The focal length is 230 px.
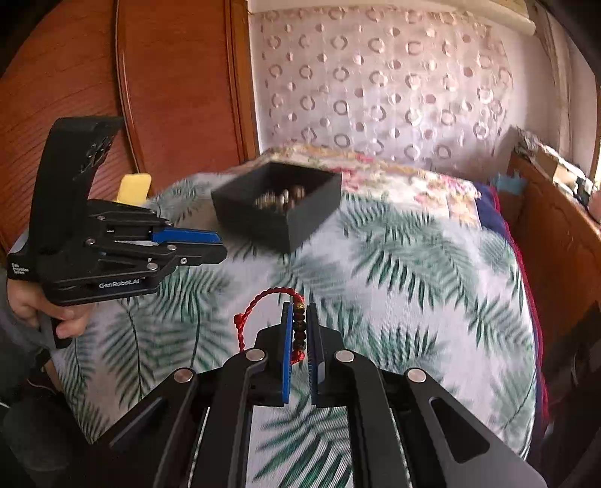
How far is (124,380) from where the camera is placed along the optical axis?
0.474ft

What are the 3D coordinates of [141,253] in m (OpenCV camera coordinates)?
(-0.100, 0.000, 0.122)

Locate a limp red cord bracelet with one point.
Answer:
[259, 304]

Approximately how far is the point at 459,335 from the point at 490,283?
0.312 feet

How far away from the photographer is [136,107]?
2.065ft

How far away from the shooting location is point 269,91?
185.7cm

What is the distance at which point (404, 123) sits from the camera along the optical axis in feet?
5.205

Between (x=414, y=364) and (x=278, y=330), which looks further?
(x=414, y=364)

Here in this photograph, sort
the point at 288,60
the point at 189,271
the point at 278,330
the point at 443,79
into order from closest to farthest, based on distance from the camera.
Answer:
the point at 278,330 < the point at 189,271 < the point at 443,79 < the point at 288,60

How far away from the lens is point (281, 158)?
4.181ft

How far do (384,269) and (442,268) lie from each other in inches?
2.88

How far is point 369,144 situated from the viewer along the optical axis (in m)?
1.853

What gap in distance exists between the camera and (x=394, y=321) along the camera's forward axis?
0.614 feet

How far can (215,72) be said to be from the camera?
911mm

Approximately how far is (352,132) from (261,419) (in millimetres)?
2155

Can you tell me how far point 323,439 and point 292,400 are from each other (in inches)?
1.51

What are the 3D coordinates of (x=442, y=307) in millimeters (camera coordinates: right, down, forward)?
(140, 53, 191)

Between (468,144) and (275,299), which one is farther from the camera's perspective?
(468,144)
